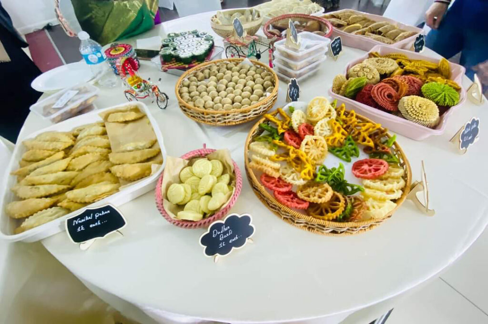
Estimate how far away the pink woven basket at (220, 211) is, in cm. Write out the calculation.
Edges: (155, 188), (241, 188)
Physical size ≈ 20.8 cm
Apparent size = 241 − 155 = 86 px
Focal length ≈ 280 px
Distance from the camera = focal length × physical size ÷ apparent size = 280 × 20.8 ÷ 86 = 67.7 cm
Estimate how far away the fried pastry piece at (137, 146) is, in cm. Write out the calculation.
Edges: (119, 148), (154, 143)
Physical size ≈ 10.9 cm
Apparent size = √((154 − 119)² + (148 − 143)²) = 35 px
Distance from the camera = focal length × physical size ÷ apparent size = 280 × 10.9 ÷ 35 = 87.2 cm
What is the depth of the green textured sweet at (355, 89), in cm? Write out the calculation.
Edges: (363, 76), (345, 96)
Physical size ≈ 9.6 cm
Apparent size = √((363 − 345)² + (96 − 76)²) = 27 px
Distance from the camera = focal length × physical size ÷ apparent size = 280 × 9.6 ÷ 27 = 99.6 cm
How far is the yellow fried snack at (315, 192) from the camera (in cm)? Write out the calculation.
Edges: (297, 190), (333, 194)
Physical size ≈ 9.2 cm
Apparent size = √((333 − 297)² + (194 − 190)²) = 36 px
Distance from the camera = focal length × physical size ÷ apparent size = 280 × 9.2 ÷ 36 = 71.6 cm
